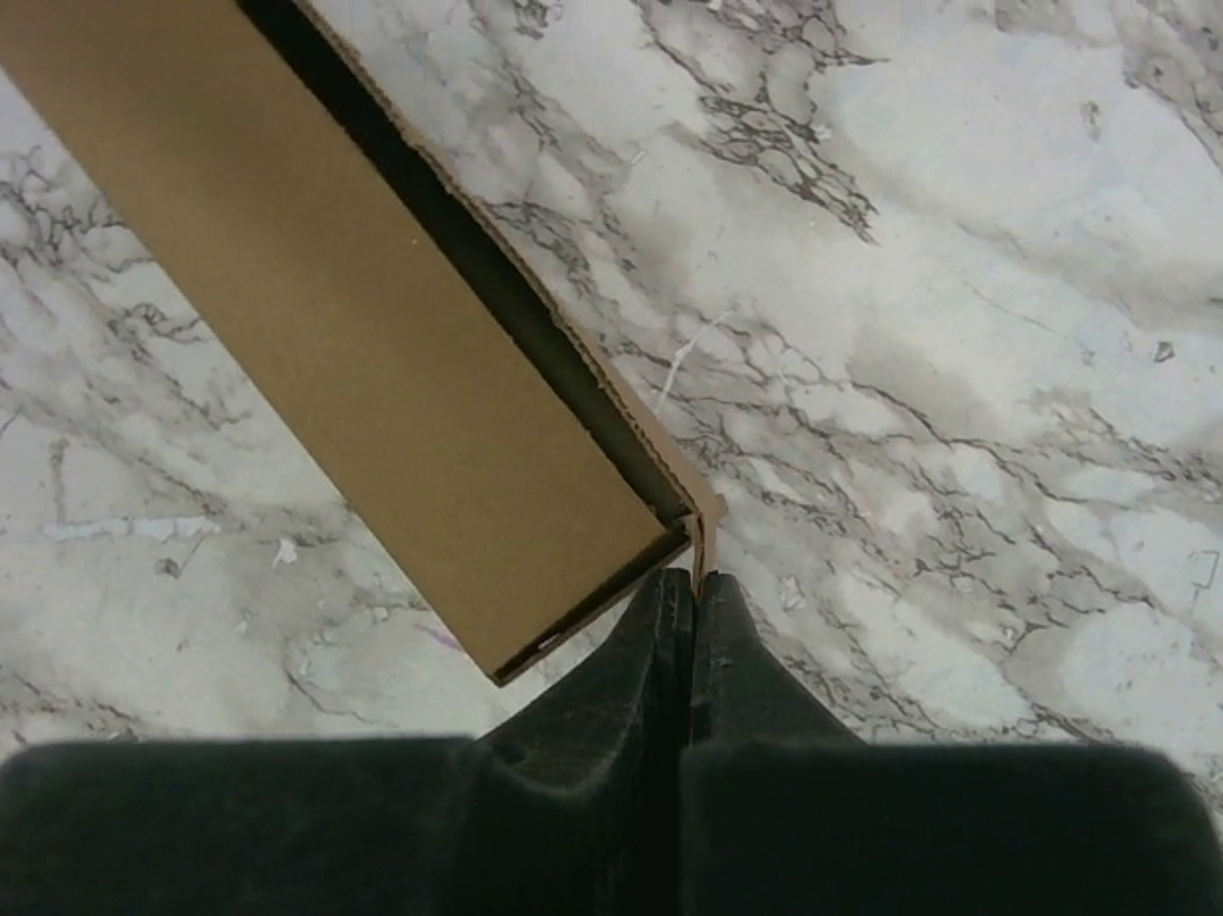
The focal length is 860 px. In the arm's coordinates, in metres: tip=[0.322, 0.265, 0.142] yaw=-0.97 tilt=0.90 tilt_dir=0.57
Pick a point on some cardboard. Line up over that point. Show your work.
Cardboard: pixel (517, 479)
Going straight down, the gripper lands at: (697, 548)
Gap right in the image: about -0.036 m
Gap up in the image: about 0.020 m
Image right, in the arm's axes = (cos(yaw), sin(yaw)) = (cos(-0.97), sin(-0.97)) = (0.565, -0.825)
Image up, in the arm's axes = (-sin(yaw), cos(yaw)) = (0.825, 0.565)
Move = gap right * image right + gap up * image up = -0.036 * (0.565, -0.825) + 0.020 * (0.825, 0.565) = (-0.004, 0.041) m
New position = tip + move = (0.322, 0.265) + (-0.004, 0.041) = (0.318, 0.306) m
Length of the move = sqrt((-0.004)^2 + 0.041^2) = 0.041 m
Lined up to begin with (within 0.02 m)? 0.041 >= 0.02, so no
